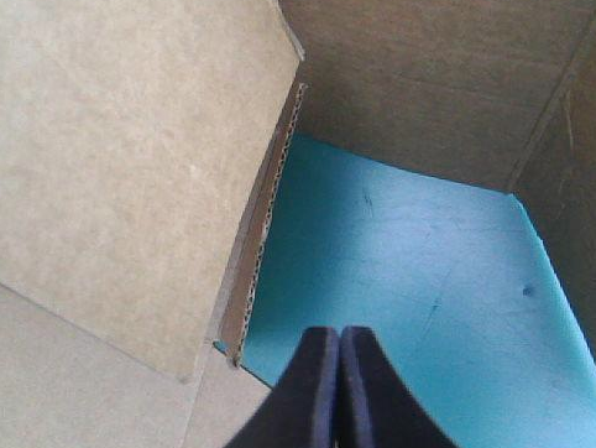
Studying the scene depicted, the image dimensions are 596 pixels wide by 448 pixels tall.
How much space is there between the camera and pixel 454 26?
0.151 meters

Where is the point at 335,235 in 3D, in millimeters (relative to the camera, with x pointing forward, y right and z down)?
(263, 16, 5)

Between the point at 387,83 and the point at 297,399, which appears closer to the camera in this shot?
the point at 297,399

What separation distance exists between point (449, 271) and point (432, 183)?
0.038 meters

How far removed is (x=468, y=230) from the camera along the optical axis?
0.251 metres

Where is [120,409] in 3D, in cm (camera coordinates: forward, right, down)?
(25.4, -7.1, 7.4)

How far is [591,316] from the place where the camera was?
0.216 m

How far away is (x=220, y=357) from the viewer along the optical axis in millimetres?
251

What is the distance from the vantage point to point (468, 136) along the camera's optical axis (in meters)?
0.209

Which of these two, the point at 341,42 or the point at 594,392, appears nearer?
the point at 341,42

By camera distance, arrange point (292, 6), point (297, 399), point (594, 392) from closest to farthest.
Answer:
1. point (297, 399)
2. point (292, 6)
3. point (594, 392)

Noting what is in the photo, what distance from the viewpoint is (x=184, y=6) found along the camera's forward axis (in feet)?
0.405

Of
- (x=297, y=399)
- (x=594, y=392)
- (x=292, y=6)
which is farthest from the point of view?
(x=594, y=392)

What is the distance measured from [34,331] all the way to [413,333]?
0.527ft

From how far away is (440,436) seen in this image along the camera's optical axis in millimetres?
81

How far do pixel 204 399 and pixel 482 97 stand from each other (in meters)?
0.157

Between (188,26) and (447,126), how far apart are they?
11.0 cm

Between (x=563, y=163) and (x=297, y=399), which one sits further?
(x=563, y=163)

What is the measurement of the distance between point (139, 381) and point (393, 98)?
153 millimetres

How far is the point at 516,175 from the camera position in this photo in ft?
0.751

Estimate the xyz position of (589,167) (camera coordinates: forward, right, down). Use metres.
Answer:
(0.170, 0.083, -0.016)

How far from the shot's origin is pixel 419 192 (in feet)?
0.847

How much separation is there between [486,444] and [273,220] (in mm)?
125
